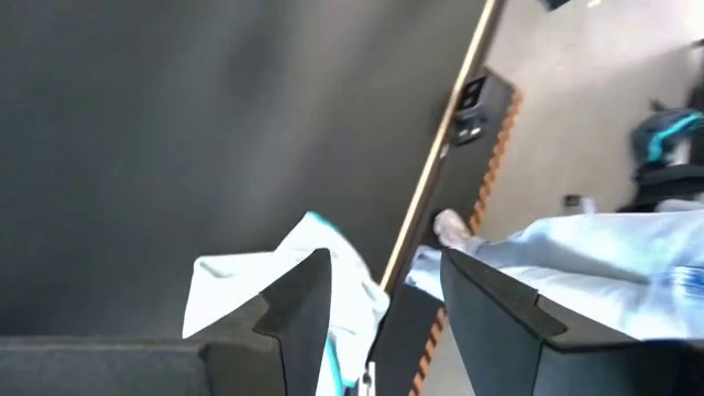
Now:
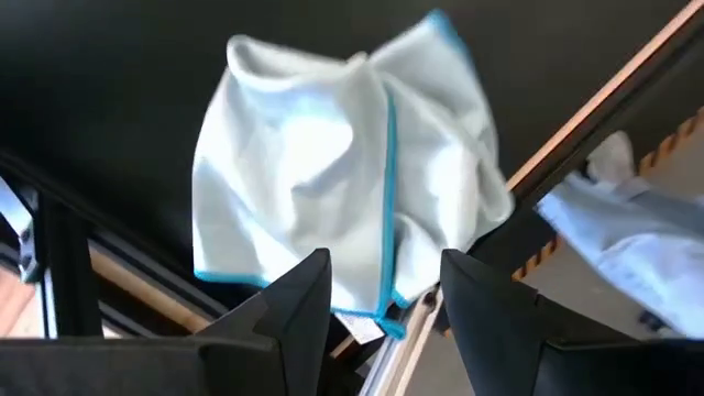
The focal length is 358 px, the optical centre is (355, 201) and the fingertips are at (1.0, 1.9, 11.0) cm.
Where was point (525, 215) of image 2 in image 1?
[401, 290]
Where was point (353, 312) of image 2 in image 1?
out of view
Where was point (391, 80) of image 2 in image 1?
[297, 253]
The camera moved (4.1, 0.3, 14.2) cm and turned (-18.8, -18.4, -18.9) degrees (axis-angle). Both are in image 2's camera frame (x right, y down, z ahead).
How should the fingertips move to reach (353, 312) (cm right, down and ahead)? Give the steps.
In image 1: out of view, so can't triangulate
Estimated depth ≈ 23.1 cm
Right of the camera = (x - centre x) × depth / focal length = (353 - 355) × 23.1 / 358 = -0.1 cm
Down from the camera = (y - centre y) × depth / focal length = (312 - 201) × 23.1 / 358 = 7.2 cm
From the fingertips = (right, down, depth) - fingertips = (-0.1, 7.2, 23.1) - (1.0, 1.9, 11.0) = (-1.1, 5.3, 12.1) cm
Would closing now pinch that exact spot? no
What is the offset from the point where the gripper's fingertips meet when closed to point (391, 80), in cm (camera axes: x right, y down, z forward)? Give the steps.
In image 1: (297, 253)
Lens distortion: small
Without the rotation = (297, 253) rotated by (18.8, 18.4, 18.9) degrees = (418, 133)
Shift in y = 133 - 80 = 53 px
Pixels from centre = 133 - 201 = -68 px
Depth = (focal length × move down - pixels from centre × move ahead) / shift = (358 × 0.3 - (-68) × 14.2) / 53 = (107.4 - (-965.6)) / 53 = 1073 / 53 = 20.2 cm
Right of the camera = (x - centre x) × depth / focal length = (391 - 355) × 20.2 / 358 = 2.0 cm
Down from the camera = (y - centre y) × depth / focal length = (80 - 201) × 20.2 / 358 = -6.8 cm
From the fingertips = (right, down, depth) - fingertips = (2.0, -6.8, 20.2) - (1.0, 1.9, 11.0) = (1.0, -8.7, 9.2) cm
Would closing now pinch that exact spot? no
